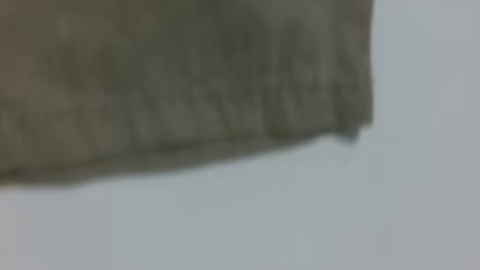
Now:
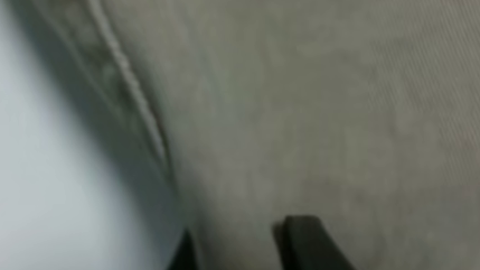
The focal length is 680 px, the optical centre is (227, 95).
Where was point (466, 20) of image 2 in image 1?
out of view
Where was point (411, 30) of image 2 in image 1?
out of view
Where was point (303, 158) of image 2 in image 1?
out of view
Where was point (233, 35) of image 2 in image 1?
out of view
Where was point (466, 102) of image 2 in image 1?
out of view
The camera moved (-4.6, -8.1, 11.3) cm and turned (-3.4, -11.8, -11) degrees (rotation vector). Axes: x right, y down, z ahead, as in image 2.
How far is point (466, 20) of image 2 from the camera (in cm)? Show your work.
Match in image 1: out of view, so can't triangulate
Depth ≈ 14.2 cm
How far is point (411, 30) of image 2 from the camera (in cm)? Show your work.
Match in image 1: out of view, so can't triangulate
Depth ≈ 14.1 cm
